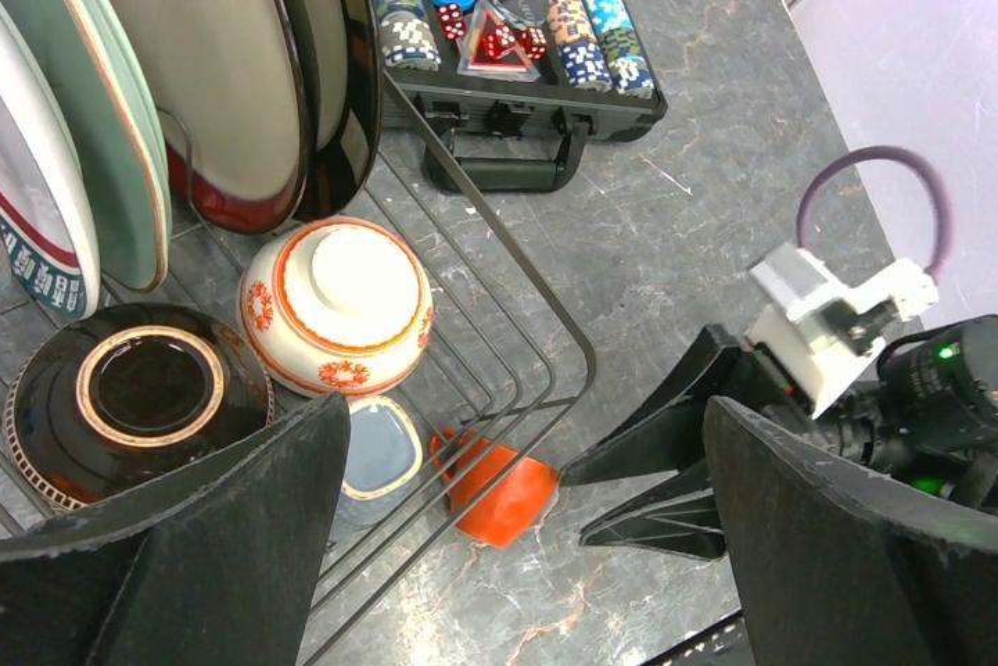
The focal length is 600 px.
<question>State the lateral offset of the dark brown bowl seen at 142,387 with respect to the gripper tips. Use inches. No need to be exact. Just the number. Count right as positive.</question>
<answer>-6</answer>
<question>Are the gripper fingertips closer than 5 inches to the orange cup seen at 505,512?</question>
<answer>no</answer>
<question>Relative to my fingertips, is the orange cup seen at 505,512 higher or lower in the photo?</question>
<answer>lower</answer>
